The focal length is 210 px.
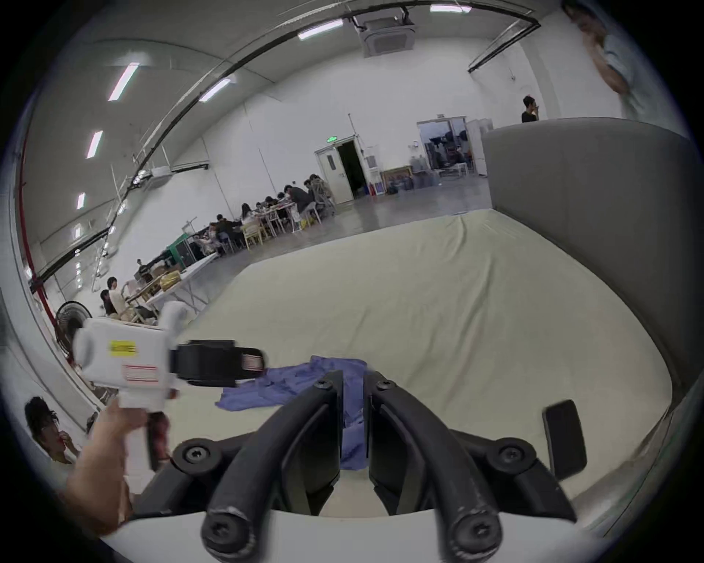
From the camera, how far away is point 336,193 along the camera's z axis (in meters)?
6.743

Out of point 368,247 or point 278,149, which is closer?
point 368,247

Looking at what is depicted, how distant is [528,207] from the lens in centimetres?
71.4

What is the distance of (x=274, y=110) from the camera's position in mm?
5291

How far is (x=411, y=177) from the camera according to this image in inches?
217.92

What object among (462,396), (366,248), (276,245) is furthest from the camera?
(276,245)

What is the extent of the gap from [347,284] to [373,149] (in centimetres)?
650.9

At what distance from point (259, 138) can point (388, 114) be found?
14.884ft

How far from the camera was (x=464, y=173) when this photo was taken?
18.798ft

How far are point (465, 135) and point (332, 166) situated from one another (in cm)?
461.7

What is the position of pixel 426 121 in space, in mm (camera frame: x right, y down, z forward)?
(2345, -5029, 5022)

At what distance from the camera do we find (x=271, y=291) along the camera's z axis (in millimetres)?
1039

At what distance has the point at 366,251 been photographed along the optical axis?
1099mm

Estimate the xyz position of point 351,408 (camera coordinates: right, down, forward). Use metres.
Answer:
(-0.001, 0.264, 0.383)

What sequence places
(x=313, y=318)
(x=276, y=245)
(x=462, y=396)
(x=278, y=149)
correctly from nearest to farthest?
(x=462, y=396) → (x=313, y=318) → (x=276, y=245) → (x=278, y=149)

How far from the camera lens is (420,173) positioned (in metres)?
5.367

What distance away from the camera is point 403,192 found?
572.0 centimetres

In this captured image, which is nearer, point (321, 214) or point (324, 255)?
point (324, 255)

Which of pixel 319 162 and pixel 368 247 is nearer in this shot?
pixel 368 247

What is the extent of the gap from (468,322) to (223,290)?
1.553 meters

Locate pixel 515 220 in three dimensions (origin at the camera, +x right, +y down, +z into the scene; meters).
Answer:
(0.887, -0.332, 0.871)

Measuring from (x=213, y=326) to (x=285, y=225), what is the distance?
5374 mm

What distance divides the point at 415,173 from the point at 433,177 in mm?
550
